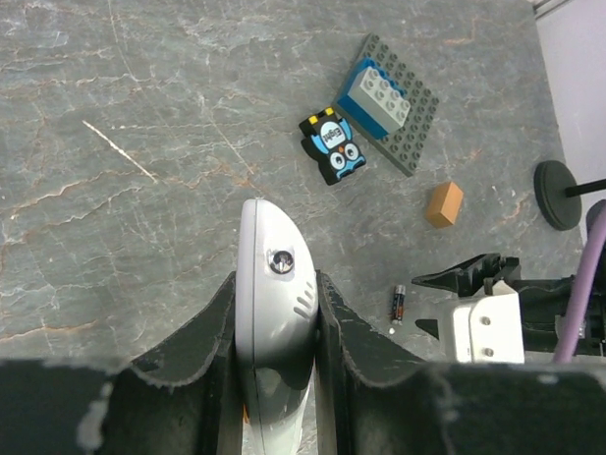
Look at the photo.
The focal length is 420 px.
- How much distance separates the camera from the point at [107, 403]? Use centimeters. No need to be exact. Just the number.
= 3
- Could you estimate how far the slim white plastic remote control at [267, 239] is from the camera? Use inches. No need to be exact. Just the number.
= 4
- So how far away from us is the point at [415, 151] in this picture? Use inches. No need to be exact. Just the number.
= 20
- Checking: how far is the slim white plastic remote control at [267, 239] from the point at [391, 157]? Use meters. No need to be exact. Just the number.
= 0.40
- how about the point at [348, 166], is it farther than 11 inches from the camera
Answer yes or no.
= yes
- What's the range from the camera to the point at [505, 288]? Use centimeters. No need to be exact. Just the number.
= 30
